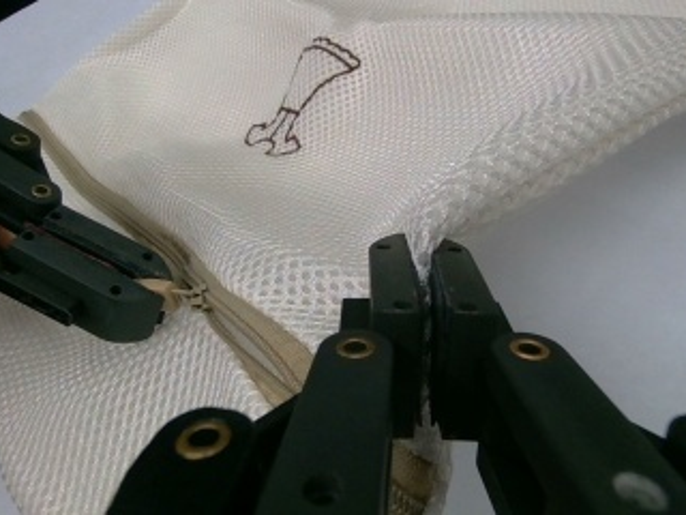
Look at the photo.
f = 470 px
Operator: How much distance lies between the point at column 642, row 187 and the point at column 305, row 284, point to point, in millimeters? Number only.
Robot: 148
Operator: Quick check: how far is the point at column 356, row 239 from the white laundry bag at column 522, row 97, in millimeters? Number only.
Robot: 91
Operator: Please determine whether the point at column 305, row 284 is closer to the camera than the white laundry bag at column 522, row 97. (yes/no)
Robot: yes
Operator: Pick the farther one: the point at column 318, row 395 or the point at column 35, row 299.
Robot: point at column 35, row 299
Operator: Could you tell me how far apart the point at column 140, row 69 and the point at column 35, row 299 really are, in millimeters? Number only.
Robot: 245
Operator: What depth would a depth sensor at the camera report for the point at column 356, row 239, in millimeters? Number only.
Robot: 194
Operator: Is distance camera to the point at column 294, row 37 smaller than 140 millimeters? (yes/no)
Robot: no
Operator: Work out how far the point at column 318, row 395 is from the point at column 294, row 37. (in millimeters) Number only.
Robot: 273
